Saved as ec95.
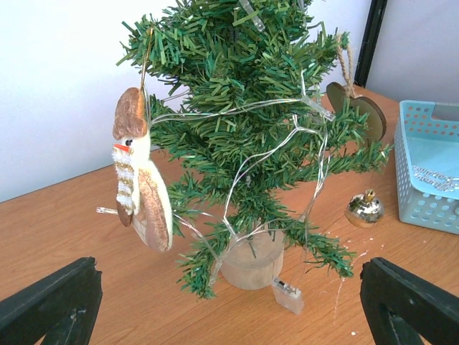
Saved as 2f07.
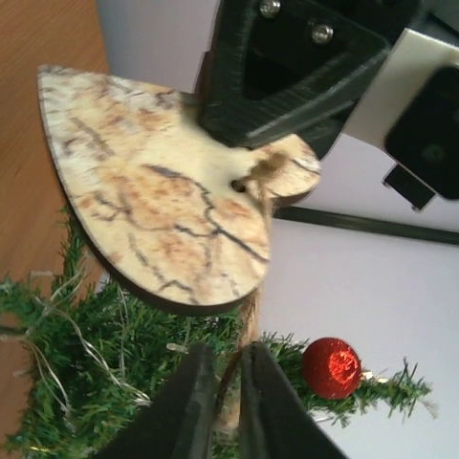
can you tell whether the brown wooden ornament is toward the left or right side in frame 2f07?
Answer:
Left
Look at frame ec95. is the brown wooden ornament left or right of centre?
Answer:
Right
